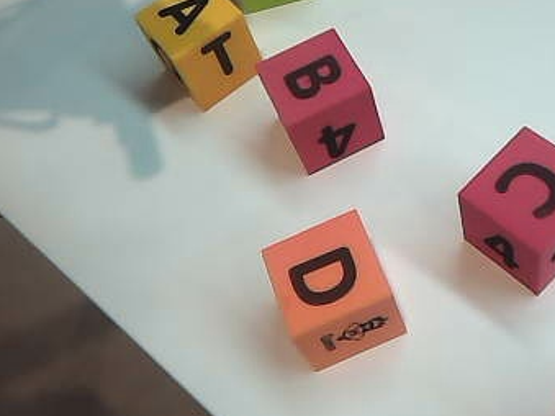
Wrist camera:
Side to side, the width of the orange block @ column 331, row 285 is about 5.0 centimetres.
